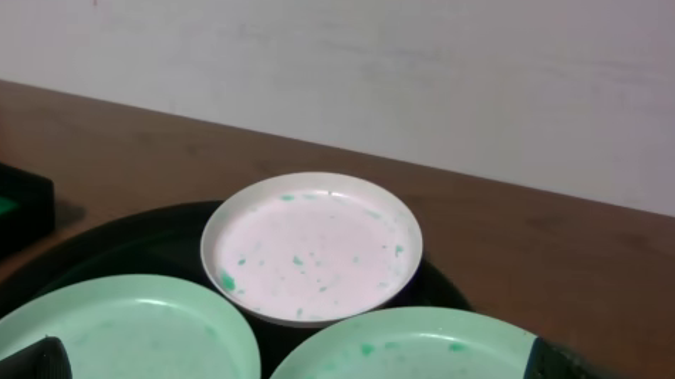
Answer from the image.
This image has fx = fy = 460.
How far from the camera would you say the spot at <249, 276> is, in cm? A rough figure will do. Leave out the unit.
37

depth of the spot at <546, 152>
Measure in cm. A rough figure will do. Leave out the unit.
56

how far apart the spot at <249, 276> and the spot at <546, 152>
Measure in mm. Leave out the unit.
381

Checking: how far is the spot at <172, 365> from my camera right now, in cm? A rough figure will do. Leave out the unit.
29

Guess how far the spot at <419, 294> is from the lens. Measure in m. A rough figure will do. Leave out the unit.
0.38

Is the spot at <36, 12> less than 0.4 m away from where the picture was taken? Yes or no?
no

